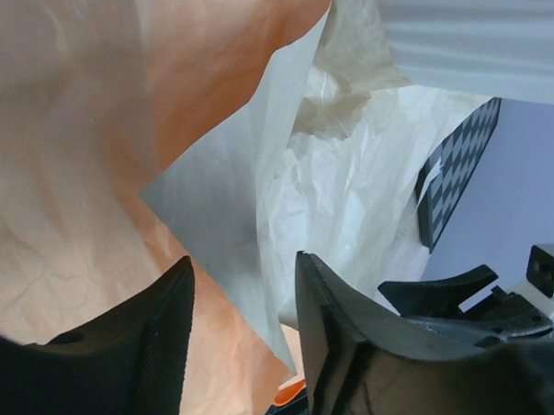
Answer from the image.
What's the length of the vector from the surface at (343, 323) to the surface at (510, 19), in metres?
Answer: About 0.170 metres
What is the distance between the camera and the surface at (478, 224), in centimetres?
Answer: About 82.9 centimetres
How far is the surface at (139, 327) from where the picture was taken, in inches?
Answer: About 3.1 inches
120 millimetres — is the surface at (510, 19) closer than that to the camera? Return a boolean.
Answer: False
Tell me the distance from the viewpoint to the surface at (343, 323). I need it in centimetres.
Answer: About 8.5 centimetres
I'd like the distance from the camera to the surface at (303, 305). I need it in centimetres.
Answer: About 13.2 centimetres
